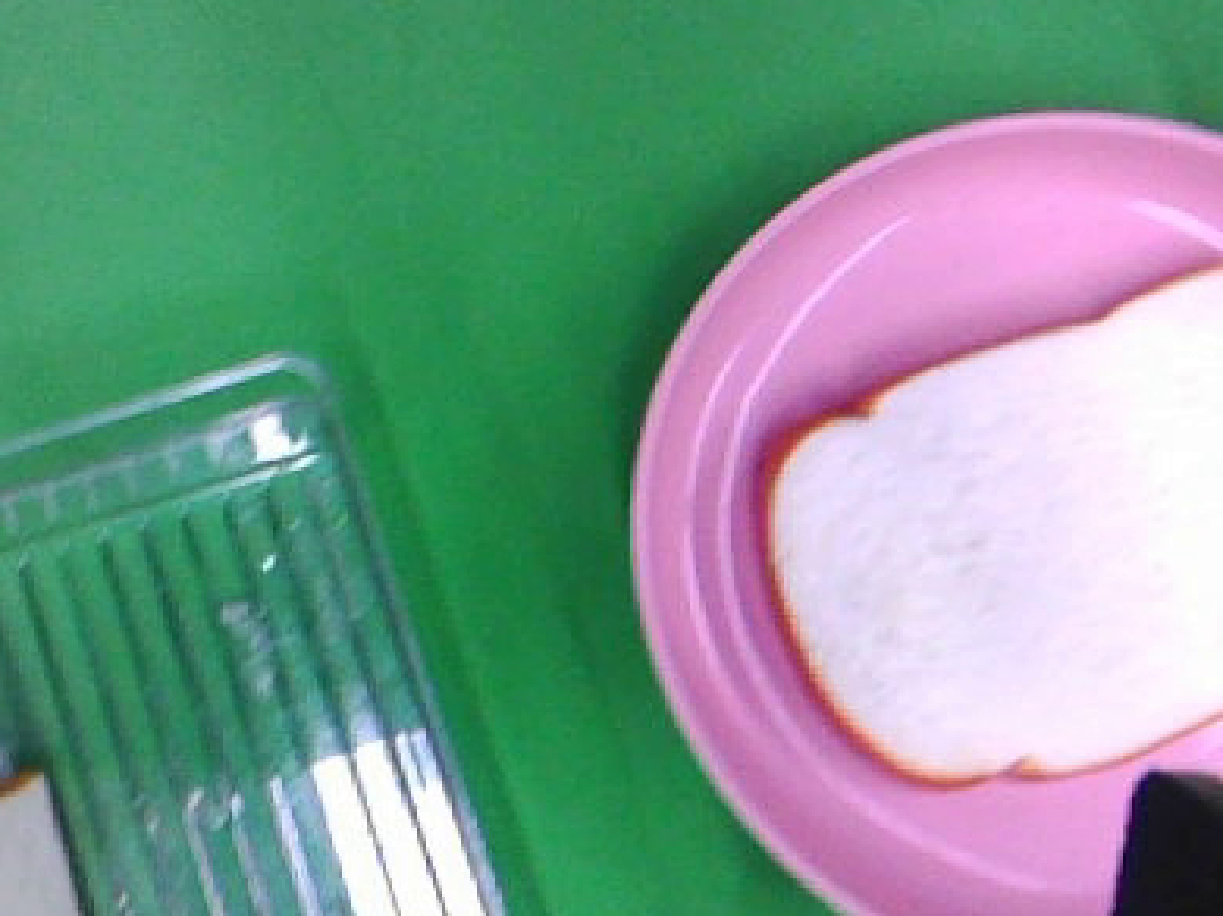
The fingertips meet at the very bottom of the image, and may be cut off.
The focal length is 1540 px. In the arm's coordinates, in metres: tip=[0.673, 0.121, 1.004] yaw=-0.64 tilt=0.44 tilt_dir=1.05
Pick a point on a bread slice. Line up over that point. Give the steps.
Bread slice: at (1070, 550)
Going straight down, the gripper lands at: (525, 691)
Error right in the image ~ 0.128 m
Error up in the image ~ 0.037 m
Image right, in the arm's axes = (cos(yaw), sin(yaw)) = (cos(-0.64), sin(-0.64)) = (0.802, -0.597)
Image up, in the arm's axes = (-sin(yaw), cos(yaw)) = (0.597, 0.802)
Move = error right * image right + error up * image up = 0.128 * (0.802, -0.597) + 0.037 * (0.597, 0.802) = (0.125, -0.047) m
New position = tip + move = (0.673, 0.121) + (0.125, -0.047) = (0.798, 0.074) m
Distance to move = sqrt(0.125**2 + (-0.047)**2) = 0.134 m
Lined up before the move (within 0.02 m)? 0.134 >= 0.02, so no
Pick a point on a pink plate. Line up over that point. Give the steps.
Pink plate: at (992, 230)
Going straight down, the gripper lands at: (525, 691)
Error right in the image ~ 0.116 m
Error up in the image ~ 0.119 m
Image right, in the arm's axes = (cos(yaw), sin(yaw)) = (cos(-0.64), sin(-0.64)) = (0.802, -0.597)
Image up, in the arm's axes = (-sin(yaw), cos(yaw)) = (0.597, 0.802)
Move = error right * image right + error up * image up = 0.116 * (0.802, -0.597) + 0.119 * (0.597, 0.802) = (0.164, 0.026) m
New position = tip + move = (0.673, 0.121) + (0.164, 0.026) = (0.837, 0.147) m
Distance to move = sqrt(0.164**2 + 0.026**2) = 0.166 m
Lined up before the move (within 0.02 m)? 0.166 >= 0.02, so no
